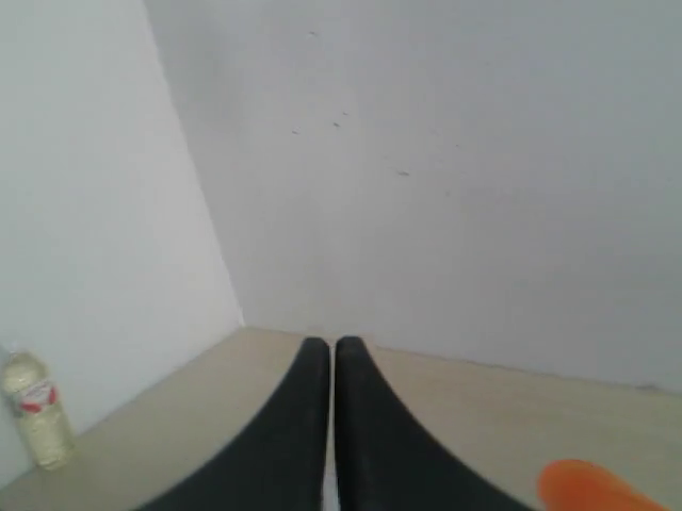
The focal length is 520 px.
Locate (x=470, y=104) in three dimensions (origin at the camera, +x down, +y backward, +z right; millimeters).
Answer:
(-154, -633, 157)

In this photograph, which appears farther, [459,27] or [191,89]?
[191,89]

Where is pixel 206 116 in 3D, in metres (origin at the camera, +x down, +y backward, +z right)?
(-0.208, -0.938, -0.237)

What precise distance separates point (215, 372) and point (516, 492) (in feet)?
2.022

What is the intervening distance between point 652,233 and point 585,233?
0.067 metres

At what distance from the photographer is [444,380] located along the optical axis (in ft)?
2.593

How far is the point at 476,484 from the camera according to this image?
66 mm

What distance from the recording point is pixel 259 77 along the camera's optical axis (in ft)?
2.701

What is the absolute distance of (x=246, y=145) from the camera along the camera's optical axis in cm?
90.5

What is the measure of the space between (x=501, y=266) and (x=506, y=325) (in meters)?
0.093

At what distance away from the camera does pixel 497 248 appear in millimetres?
688

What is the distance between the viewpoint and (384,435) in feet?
0.250

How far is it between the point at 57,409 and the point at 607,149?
0.808m

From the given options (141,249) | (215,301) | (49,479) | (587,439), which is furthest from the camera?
(215,301)

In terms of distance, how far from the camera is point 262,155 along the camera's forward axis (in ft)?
2.922

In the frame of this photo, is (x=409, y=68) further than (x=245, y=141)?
No

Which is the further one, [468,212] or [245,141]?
[245,141]

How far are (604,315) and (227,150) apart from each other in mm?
651

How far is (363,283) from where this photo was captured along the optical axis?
87.0 centimetres

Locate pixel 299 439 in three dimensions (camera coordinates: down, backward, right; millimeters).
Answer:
(29, -75, -6)

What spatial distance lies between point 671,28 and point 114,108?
77.8 cm

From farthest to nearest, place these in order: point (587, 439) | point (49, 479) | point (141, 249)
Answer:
point (141, 249) > point (49, 479) > point (587, 439)

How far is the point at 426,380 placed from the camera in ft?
2.638
